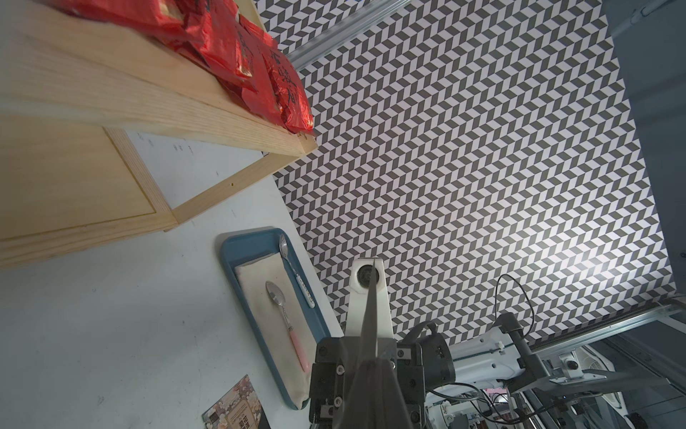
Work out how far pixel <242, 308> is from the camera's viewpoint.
39.6 centimetres
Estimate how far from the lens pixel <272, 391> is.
38.9 centimetres
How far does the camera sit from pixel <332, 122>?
68.1 centimetres
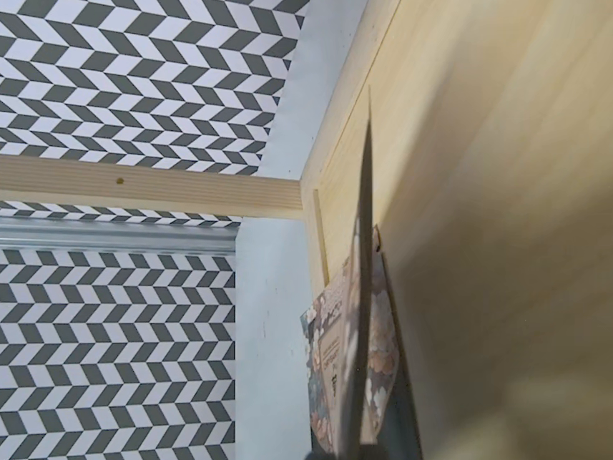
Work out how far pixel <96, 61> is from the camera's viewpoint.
44.3 centimetres
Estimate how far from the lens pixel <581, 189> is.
8.8 centimetres
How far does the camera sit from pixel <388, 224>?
17.3 centimetres
